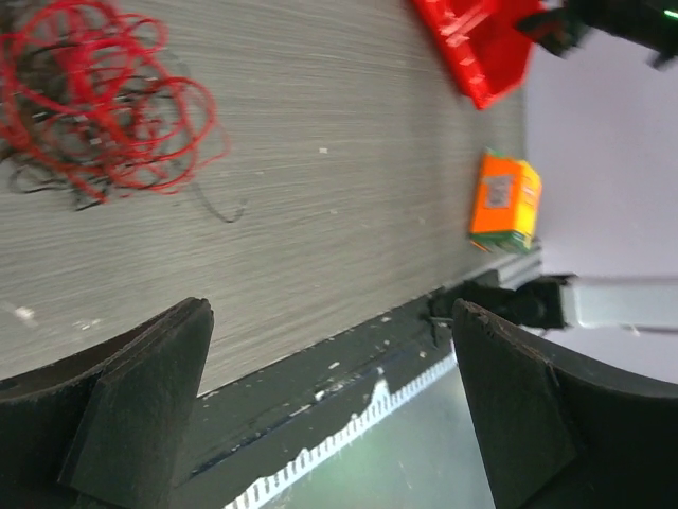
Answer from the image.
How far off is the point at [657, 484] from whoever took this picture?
The point at [657, 484] sits about 59 mm away.
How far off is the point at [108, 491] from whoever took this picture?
The point at [108, 491] sits about 82 mm away.
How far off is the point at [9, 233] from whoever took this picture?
The point at [9, 233] sits about 241 mm away.
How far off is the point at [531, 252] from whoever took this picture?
The point at [531, 252] sits about 809 mm away.
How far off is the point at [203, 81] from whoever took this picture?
The point at [203, 81] sits about 320 mm away.
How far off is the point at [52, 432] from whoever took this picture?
The point at [52, 432] sits about 65 mm away.
